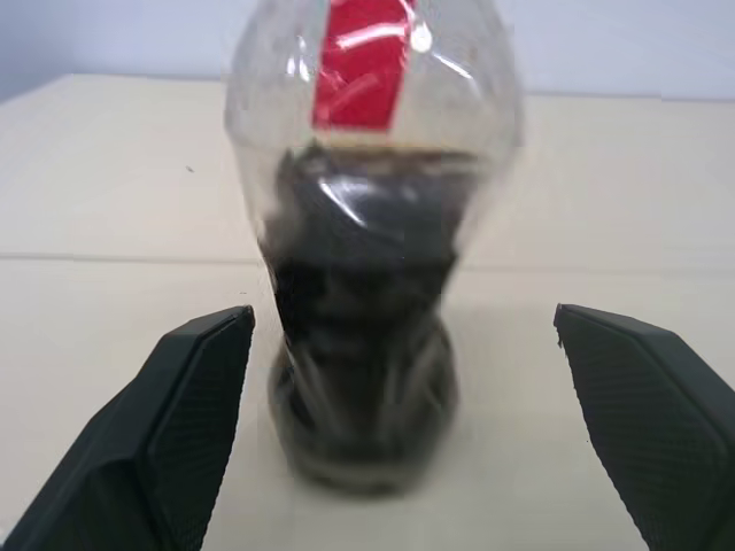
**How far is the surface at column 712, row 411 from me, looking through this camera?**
approx. 6.0 cm

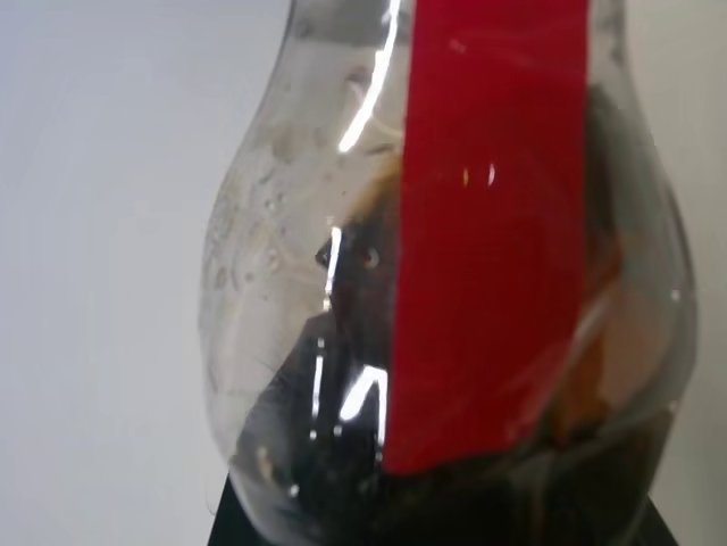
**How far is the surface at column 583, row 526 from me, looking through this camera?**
approx. 7.7 cm

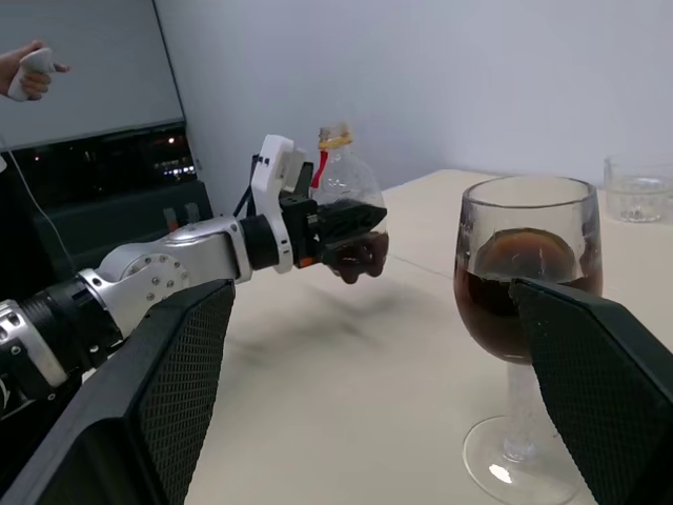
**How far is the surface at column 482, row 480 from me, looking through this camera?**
approx. 25.5 cm

